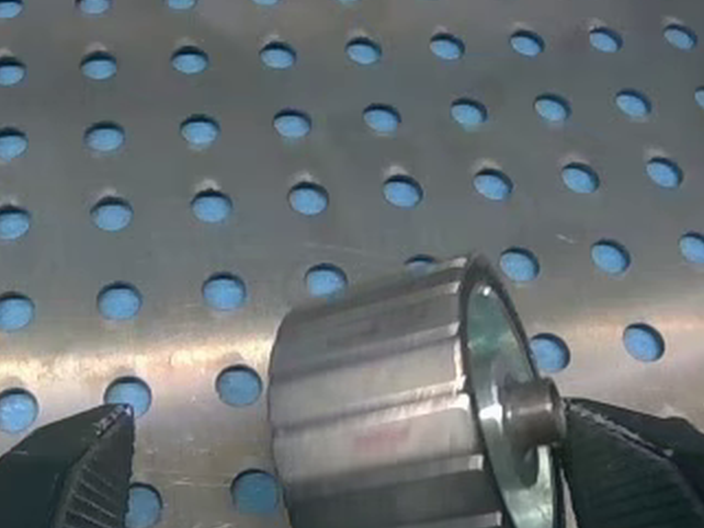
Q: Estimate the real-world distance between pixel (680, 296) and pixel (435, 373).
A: Around 3.2 in, point to point.
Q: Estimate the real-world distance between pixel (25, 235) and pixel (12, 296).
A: Around 0.5 in, point to point.
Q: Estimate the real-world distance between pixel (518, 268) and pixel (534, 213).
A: Around 0.5 in, point to point.
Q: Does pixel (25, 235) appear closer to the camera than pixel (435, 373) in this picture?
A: No.
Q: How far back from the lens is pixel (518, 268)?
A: Roughly 6.4 in.
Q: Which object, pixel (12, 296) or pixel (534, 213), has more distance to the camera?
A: The more distant is pixel (534, 213).
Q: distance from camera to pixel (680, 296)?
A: About 6.4 in.
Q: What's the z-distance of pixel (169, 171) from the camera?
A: 6.3 in.
